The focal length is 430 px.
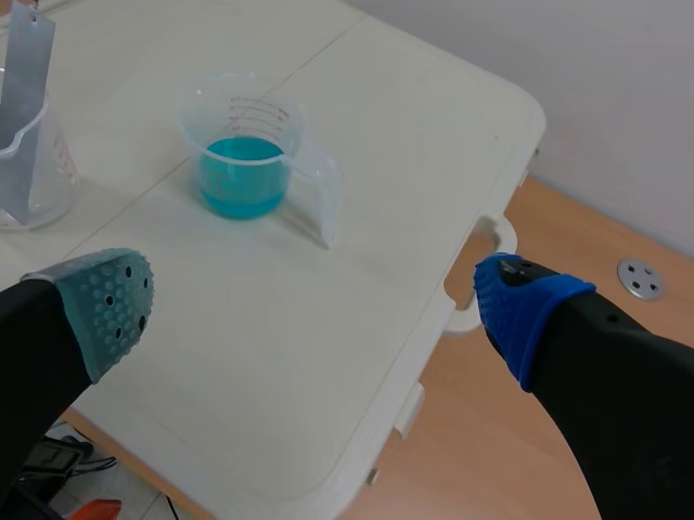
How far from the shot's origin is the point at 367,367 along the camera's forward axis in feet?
1.04

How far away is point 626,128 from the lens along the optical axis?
0.61 meters

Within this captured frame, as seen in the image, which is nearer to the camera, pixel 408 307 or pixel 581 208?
pixel 408 307

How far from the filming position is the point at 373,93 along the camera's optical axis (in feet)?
1.56

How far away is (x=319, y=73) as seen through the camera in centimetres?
48.0

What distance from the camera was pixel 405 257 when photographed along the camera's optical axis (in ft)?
1.22

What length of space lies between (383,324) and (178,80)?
33.0 centimetres

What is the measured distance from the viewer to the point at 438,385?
0.54m

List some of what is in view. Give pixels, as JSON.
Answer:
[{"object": "blue beaker", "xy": [241, 159]}]

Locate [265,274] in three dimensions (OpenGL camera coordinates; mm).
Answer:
(-71, -14, -343)

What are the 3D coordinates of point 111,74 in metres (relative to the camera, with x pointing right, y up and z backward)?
(-0.247, 0.187, -0.428)

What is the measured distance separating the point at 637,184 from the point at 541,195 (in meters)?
0.14

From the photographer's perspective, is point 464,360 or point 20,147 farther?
point 464,360

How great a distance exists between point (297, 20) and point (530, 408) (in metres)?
0.58

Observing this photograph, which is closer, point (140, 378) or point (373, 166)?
point (140, 378)

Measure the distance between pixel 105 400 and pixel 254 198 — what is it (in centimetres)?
17.6

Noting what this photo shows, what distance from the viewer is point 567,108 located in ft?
2.07

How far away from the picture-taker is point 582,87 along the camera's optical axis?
59.9 cm
